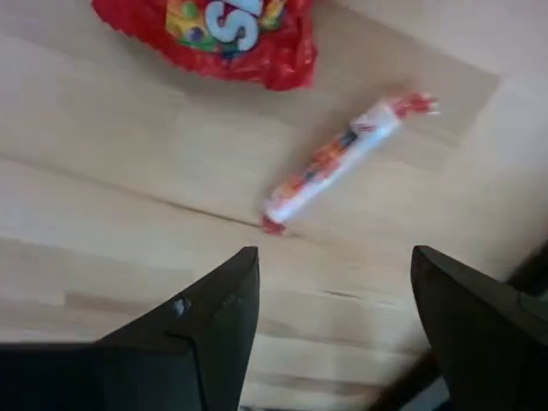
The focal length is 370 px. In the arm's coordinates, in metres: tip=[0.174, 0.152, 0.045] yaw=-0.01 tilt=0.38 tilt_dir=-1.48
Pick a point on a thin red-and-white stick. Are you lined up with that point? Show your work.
Thin red-and-white stick: at (340, 154)
Spot straight below the gripper: (333, 164)
Error right in the image ≈ 0.003 m
Error up in the image ≈ 0.004 m
Image right, in the arm's axes = (cos(yaw), sin(yaw)) = (cos(-0.01), sin(-0.01)) = (1.000, -0.010)
Image up, in the arm's axes = (-sin(yaw), cos(yaw)) = (0.010, 1.000)
Move = error right × image right + error up × image up = 0.003 × (1.000, -0.010) + 0.004 × (0.010, 1.000) = (0.003, 0.004) m
New position = tip + move = (0.174, 0.152) + (0.003, 0.004) = (0.177, 0.156) m
Distance to move = √(0.003² + 0.004²) = 0.005 m
Lined up (within 0.02 m)? 0.005 < 0.02, so yes
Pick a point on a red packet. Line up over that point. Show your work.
Red packet: at (222, 33)
Spot straight below the gripper: (333, 164)
Error right in the image ≈ -0.034 m
Error up in the image ≈ 0.052 m
Image right, in the arm's axes = (cos(yaw), sin(yaw)) = (cos(-0.01), sin(-0.01)) = (1.000, -0.010)
Image up, in the arm's axes = (-sin(yaw), cos(yaw)) = (0.010, 1.000)
Move = error right × image right + error up × image up = -0.034 × (1.000, -0.010) + 0.052 × (0.010, 1.000) = (-0.033, 0.052) m
New position = tip + move = (0.174, 0.152) + (-0.033, 0.052) = (0.141, 0.204) m
Distance to move = √((-0.033)² + 0.052²) = 0.062 m
Lined up before the move (within 0.02 m)? 0.062 ≥ 0.02, so no
